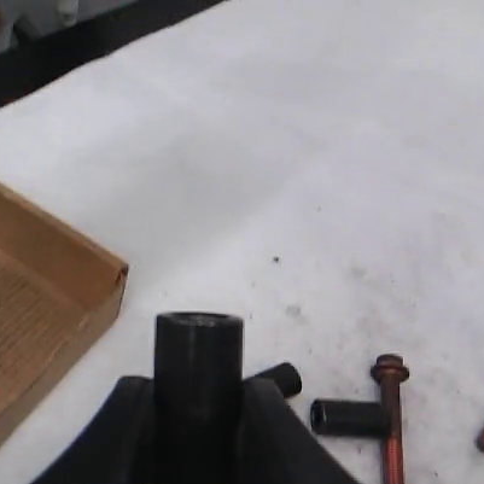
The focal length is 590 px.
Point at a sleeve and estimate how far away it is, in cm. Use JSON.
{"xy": [198, 355], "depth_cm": 10.4}
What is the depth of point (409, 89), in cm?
52.8
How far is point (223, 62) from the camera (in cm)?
50.6
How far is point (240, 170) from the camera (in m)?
0.416
